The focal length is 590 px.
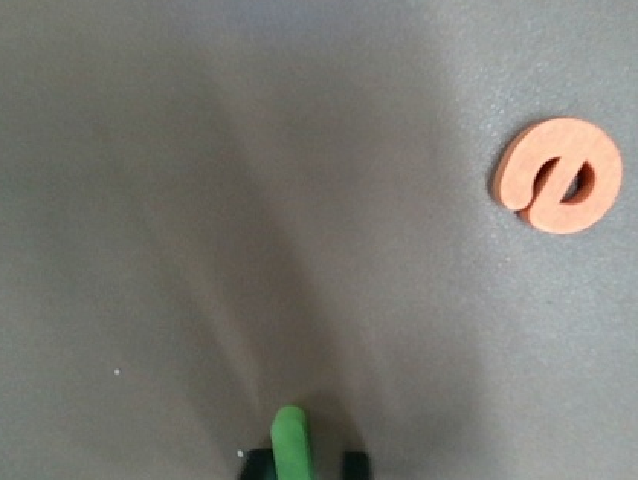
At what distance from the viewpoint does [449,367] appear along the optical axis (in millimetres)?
146

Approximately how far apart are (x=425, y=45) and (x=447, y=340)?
0.07m

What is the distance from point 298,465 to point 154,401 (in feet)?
0.14

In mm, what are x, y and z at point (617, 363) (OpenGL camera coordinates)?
(74, -31, -142)

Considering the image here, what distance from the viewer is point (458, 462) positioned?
150 millimetres

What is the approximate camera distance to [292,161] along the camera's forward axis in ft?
0.47

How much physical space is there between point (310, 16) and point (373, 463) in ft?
0.37

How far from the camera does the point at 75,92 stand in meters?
0.14

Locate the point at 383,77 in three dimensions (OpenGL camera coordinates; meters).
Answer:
(0.015, 0.037, -0.137)

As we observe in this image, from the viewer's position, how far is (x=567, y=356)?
0.14 meters

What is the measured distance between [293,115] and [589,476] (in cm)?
11.9

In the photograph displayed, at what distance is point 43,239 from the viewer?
5.95 inches

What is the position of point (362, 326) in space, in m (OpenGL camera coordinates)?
(0.011, -0.022, -0.147)

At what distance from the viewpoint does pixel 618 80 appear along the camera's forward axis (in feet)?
0.43

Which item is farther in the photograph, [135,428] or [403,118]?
[135,428]

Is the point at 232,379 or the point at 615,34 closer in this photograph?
the point at 615,34

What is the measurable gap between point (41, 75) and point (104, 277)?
0.05m

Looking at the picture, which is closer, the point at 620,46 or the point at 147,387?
the point at 620,46

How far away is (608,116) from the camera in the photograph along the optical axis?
0.13 metres

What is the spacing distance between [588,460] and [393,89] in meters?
0.11

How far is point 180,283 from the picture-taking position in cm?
15.0
